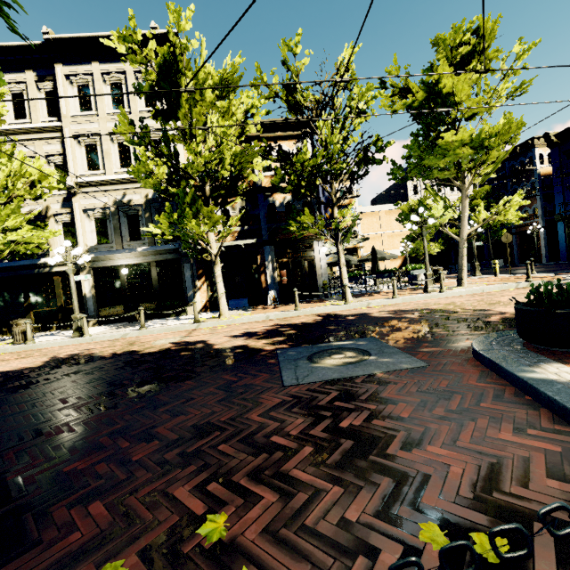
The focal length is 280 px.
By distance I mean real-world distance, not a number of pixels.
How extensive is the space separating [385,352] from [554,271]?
773 inches

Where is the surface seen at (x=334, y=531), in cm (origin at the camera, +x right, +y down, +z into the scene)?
(28, 139, 161)

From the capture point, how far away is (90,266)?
14.4 metres

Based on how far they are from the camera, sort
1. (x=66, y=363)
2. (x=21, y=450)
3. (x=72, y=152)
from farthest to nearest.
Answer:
(x=72, y=152) > (x=66, y=363) > (x=21, y=450)

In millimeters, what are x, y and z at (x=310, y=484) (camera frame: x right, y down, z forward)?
(178, 1400, 1996)

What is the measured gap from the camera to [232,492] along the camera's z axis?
2.00m

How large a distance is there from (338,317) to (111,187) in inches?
518

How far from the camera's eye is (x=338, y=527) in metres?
1.64

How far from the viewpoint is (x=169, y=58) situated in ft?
30.3

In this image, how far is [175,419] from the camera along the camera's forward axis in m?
3.26

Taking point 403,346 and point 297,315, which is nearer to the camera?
point 403,346

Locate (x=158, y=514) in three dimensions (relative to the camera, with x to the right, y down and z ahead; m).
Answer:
(-0.83, 1.52, 1.88)

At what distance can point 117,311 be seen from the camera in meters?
14.8

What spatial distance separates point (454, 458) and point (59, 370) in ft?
24.8

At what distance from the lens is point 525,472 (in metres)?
1.88

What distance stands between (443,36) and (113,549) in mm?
14587

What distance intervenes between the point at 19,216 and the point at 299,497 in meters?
13.5

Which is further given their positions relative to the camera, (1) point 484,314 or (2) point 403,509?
(1) point 484,314

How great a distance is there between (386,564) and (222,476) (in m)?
1.26

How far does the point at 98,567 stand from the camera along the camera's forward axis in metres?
1.56

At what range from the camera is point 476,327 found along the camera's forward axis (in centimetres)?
589

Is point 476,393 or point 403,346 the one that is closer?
point 476,393

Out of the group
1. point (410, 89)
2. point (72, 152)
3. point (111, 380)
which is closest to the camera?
point (111, 380)
